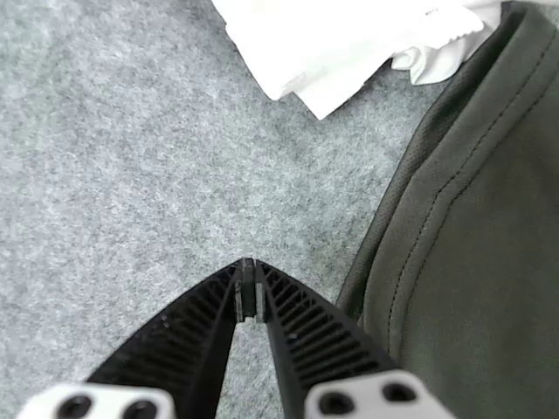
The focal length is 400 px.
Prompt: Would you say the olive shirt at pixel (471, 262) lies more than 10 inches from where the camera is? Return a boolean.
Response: False

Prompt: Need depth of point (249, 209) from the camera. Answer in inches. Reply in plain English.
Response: I'd estimate 6.2 inches.

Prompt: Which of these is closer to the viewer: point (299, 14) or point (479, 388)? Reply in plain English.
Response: It's point (299, 14).

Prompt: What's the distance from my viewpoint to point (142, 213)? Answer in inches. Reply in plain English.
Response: 6.3 inches, roughly.

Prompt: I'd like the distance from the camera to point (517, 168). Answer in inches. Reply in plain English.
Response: 5.7 inches.

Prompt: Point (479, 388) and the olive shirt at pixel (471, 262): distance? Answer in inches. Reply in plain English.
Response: The distance is about 2.0 inches.

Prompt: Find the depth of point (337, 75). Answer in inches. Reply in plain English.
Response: Point (337, 75) sits about 5.3 inches away.

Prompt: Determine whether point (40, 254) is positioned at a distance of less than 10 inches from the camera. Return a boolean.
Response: True

